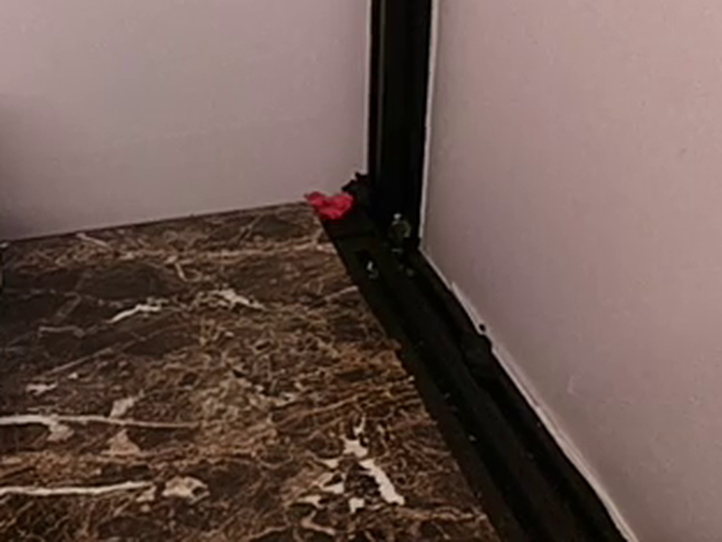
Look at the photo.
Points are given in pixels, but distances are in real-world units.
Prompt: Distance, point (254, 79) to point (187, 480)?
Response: ~269 mm

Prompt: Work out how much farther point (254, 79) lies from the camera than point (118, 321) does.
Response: ~97 mm

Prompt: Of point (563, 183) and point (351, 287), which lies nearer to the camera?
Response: point (563, 183)

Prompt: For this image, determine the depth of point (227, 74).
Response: ~462 mm

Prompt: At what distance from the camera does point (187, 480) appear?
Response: ~288 mm

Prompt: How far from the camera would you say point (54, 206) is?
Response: ~466 mm

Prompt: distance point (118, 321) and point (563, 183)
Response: ~221 mm

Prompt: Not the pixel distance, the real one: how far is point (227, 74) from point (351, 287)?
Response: ~158 mm

